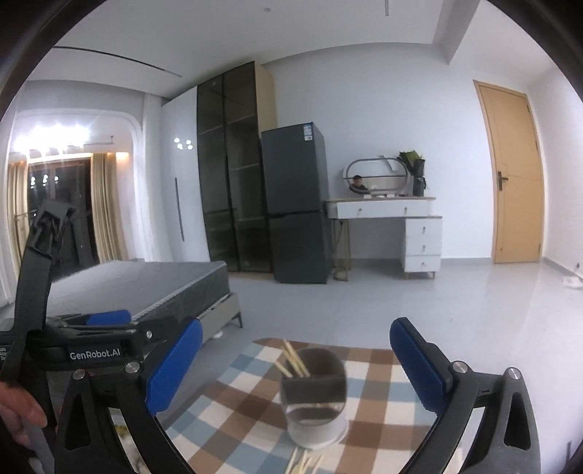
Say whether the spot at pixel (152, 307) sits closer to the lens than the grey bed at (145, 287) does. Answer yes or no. Yes
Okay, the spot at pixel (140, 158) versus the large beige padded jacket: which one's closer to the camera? This image doesn't seem to have a large beige padded jacket in it.
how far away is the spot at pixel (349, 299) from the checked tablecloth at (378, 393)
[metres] I'd say 1.24 m.
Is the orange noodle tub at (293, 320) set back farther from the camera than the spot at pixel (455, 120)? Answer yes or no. I'd need a view that shows the orange noodle tub, and this one doesn't.
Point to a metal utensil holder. (315, 401)
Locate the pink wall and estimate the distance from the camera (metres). I can't tell, because I don't see any pink wall.
